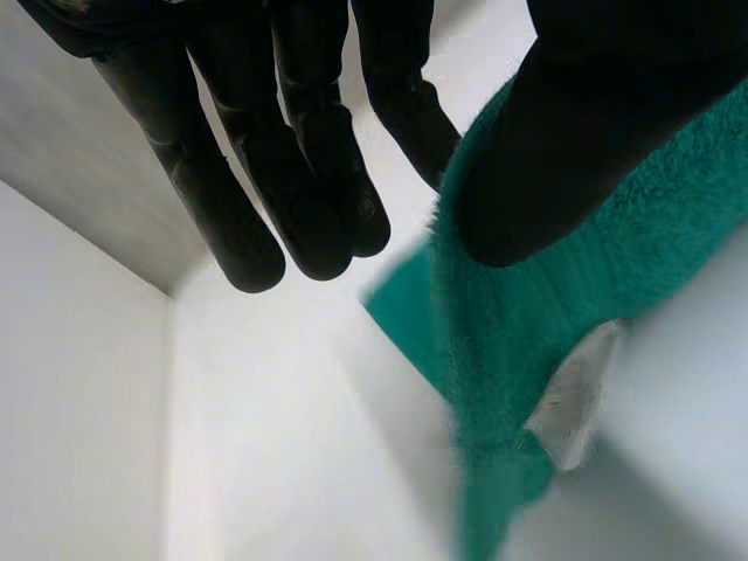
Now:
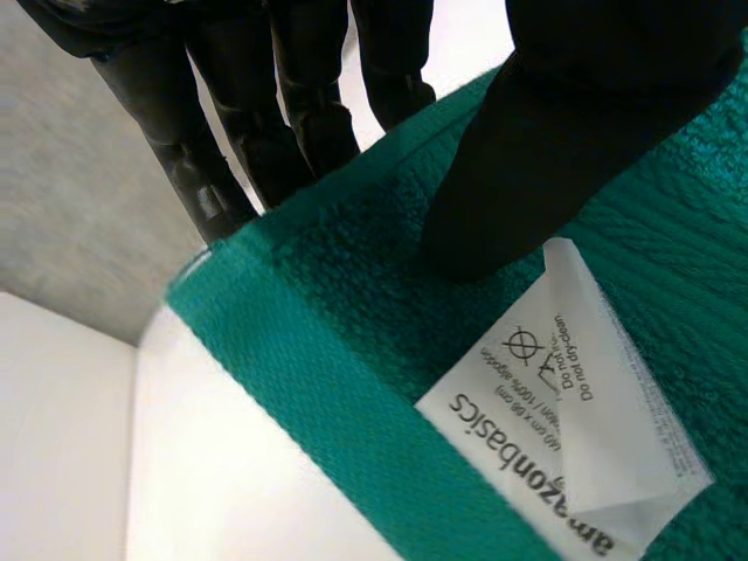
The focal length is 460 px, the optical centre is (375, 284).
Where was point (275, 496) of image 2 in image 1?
[299, 414]
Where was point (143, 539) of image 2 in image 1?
[185, 440]
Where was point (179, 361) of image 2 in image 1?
[220, 317]
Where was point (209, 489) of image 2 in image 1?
[246, 408]
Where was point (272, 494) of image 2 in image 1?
[297, 414]
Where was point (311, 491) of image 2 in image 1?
[326, 413]
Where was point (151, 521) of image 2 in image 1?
[193, 428]
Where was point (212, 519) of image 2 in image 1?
[247, 428]
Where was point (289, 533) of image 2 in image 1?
[307, 437]
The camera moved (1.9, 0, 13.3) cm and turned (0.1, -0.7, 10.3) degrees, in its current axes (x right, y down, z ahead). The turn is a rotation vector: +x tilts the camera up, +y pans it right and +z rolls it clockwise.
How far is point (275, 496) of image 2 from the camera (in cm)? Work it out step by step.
Match in image 1: (299, 414)
Lens distortion: small
With the camera's turn undone = (299, 414) rotated by (-0.1, 0.7, -10.3) degrees = (329, 426)
Disparity in y = 426 - 496 = -70 px
Pixels from centre = 426 - 284 = 142 px
Depth = (focal length * move down - pixels from centre * move ahead) / disparity = (460 * 0 - 142 * 13.3) / (-70) = (0 - 1888.6) / (-70) = -1888.6 / (-70) = 27.0 cm
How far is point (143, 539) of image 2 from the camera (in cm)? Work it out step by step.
Match in image 1: (185, 440)
Lens distortion: small
With the camera's turn undone = (185, 440) rotated by (-0.1, 0.7, -10.3) degrees = (222, 471)
Disparity in x = 222 - 143 = 79 px
Pixels from centre = 222 - 375 = -153 px
Depth = (focal length * move right - pixels from centre * move ahead) / disparity = (460 * 1.9 - (-153) * 13.3) / 79 = (874 - (-2034.9)) / 79 = 2908.9 / 79 = 36.8 cm
